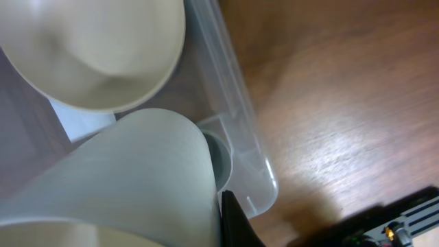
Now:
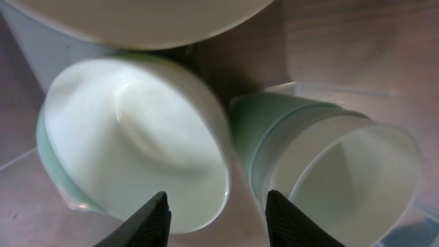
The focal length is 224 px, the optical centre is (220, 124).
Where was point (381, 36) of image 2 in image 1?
[270, 78]
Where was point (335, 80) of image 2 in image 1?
[246, 110]
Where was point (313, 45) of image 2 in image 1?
[224, 91]
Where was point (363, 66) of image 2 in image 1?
[264, 98]
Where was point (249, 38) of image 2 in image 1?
[182, 94]
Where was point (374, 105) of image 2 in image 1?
[282, 122]
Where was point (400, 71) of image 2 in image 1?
[293, 96]
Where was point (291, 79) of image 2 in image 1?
[215, 113]
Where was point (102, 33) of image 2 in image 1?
[92, 108]
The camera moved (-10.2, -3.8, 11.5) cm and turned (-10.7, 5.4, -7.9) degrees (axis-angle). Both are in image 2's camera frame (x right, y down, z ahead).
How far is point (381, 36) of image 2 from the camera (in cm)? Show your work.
Match in image 1: (270, 78)
Lens distortion: small
With the camera's turn undone = (270, 78) rotated by (10.7, -5.4, 7.9) degrees = (259, 40)
Shift in x = 259 - 381 = -122 px
Pixels from centre = 259 - 220 = 39 px
Depth = (focal length × move right - pixels from centre × move ahead) / shift = (224 × (-10.2) - 39 × 11.5) / (-122) = (-2284.8 - 448.5) / (-122) = -2733.3 / (-122) = 22.4 cm
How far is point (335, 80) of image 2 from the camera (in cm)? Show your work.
Match in image 1: (246, 110)
Lens distortion: small
With the camera's turn undone = (246, 110) rotated by (10.7, -5.4, 7.9) degrees = (230, 70)
Shift in x = 230 - 335 = -105 px
Pixels from centre = 230 - 220 = 10 px
Depth = (focal length × move right - pixels from centre × move ahead) / shift = (224 × (-10.2) - 10 × 11.5) / (-105) = (-2284.8 - 115) / (-105) = -2399.8 / (-105) = 22.9 cm
